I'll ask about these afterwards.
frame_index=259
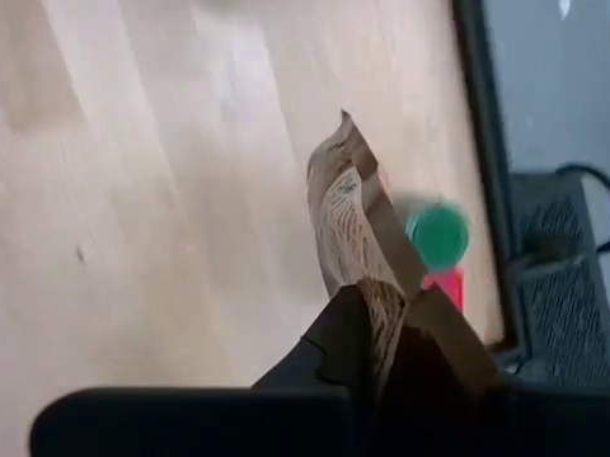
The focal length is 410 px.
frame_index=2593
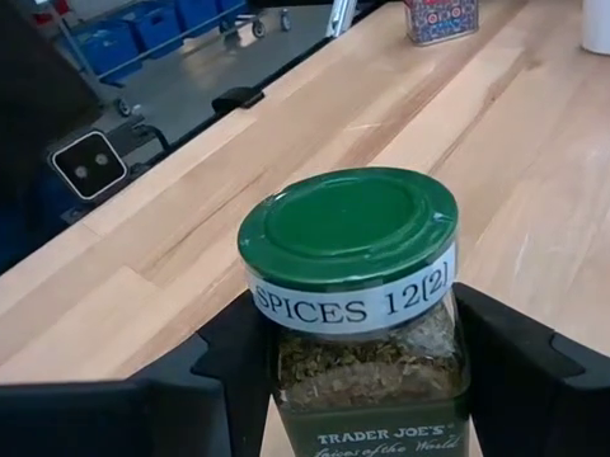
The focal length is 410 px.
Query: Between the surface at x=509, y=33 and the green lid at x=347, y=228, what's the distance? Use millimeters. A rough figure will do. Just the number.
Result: 392
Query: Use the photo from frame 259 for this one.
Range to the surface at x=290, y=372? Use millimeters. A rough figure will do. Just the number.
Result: 62
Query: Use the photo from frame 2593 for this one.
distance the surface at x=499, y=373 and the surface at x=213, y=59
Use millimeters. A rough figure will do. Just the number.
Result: 3740
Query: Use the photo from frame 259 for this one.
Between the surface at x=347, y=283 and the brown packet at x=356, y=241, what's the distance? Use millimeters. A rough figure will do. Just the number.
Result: 13
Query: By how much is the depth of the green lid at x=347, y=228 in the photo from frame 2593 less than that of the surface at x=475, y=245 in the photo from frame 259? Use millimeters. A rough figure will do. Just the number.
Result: 290
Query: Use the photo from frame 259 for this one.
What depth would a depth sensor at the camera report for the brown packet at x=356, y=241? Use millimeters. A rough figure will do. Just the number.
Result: 108
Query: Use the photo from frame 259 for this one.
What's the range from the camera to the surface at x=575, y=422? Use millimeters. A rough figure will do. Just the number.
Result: 35
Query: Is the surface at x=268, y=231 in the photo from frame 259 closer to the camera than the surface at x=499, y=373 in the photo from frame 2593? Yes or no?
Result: no
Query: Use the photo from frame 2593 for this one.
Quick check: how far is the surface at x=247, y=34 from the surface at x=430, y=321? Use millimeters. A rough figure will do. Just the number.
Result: 3966
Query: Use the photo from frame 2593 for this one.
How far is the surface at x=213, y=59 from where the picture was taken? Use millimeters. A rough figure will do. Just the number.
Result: 3442
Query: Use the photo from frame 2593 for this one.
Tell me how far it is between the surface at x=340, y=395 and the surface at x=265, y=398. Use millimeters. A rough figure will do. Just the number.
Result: 20
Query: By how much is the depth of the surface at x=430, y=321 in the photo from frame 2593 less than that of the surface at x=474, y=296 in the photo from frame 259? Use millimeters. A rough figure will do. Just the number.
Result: 298
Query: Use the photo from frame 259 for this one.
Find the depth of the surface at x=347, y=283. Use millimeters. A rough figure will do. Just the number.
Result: 113
